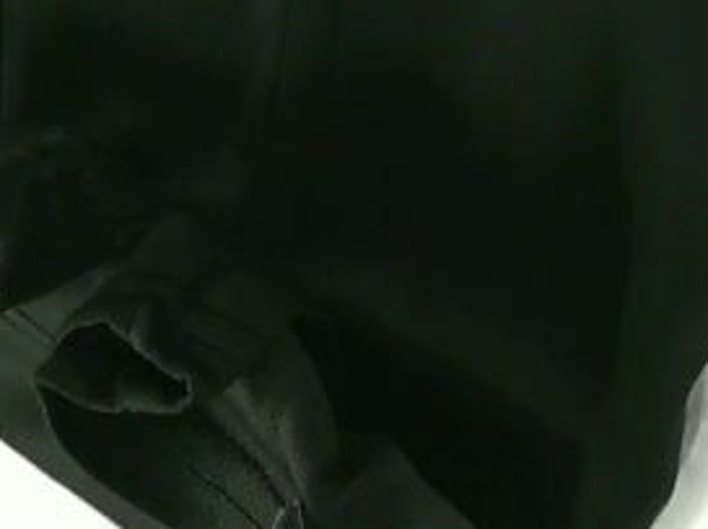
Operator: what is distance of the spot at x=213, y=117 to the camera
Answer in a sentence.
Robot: The depth is 23 centimetres.
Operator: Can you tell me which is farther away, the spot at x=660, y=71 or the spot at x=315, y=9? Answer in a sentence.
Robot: My answer is the spot at x=315, y=9.
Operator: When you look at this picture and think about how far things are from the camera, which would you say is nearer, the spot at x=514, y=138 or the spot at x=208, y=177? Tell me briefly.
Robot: Looks like the spot at x=514, y=138.
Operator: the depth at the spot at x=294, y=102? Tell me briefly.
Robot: About 22 centimetres from the camera.
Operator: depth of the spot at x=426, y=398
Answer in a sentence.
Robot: The camera is 21 centimetres from the spot at x=426, y=398.
